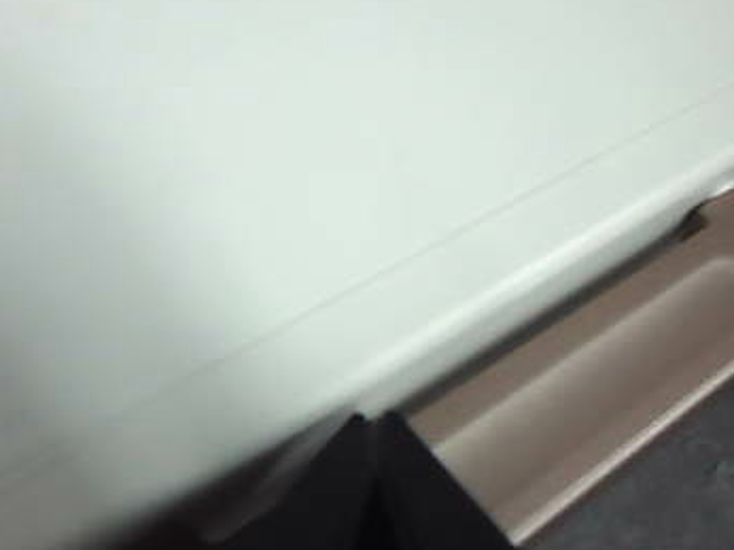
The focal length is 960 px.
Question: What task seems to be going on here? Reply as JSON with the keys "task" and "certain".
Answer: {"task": "gripper positioned close to the edge of a large pale panel, exact goal unclear", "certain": false}

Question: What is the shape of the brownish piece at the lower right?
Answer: A long, straight strip

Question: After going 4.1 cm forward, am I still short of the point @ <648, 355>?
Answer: No

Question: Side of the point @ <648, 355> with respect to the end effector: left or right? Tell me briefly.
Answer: Right, as far as I can tell.

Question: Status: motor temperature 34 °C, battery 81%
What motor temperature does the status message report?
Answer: 34 °C

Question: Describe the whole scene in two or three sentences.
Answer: A large, smooth, pale surface with a slight greenish tint fills most of the view, with its edge running diagonally. Below that edge is a brownish strip with a lighter band along it, and a dark grey surface shows in the bottom right corner. Black gripper tips poke in from the bottom, and the picture is rather blurry.

